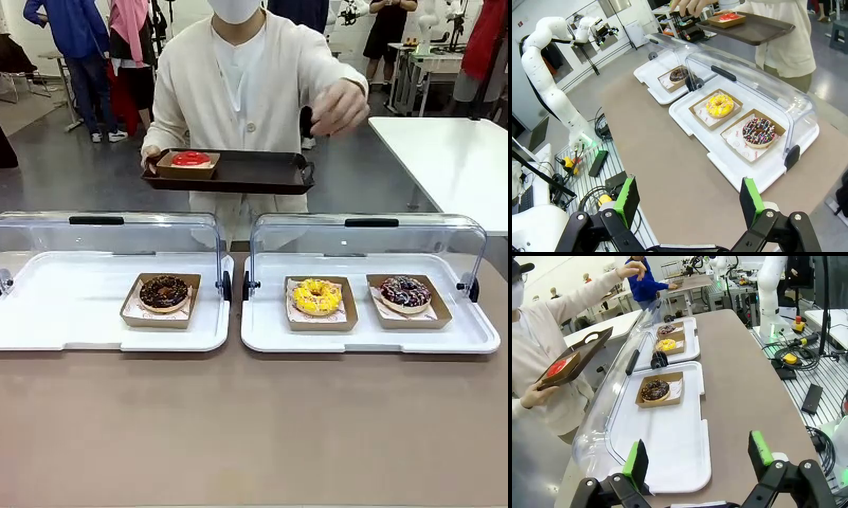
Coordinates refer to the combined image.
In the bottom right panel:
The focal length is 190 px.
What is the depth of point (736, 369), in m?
0.628
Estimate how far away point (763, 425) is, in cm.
43.3
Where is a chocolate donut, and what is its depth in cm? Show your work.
Position in the image: (655, 390)
Edge pixels: (641, 391), (669, 388)
Size in pixels = sqrt((669 - 641)^2 + (391 - 388)^2) = 28 px
Real size: about 9.1 cm
Distance from the camera = focal length * real size / size in pixels = 190 * 9.1 / 28 = 61.8 cm
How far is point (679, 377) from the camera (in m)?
0.632
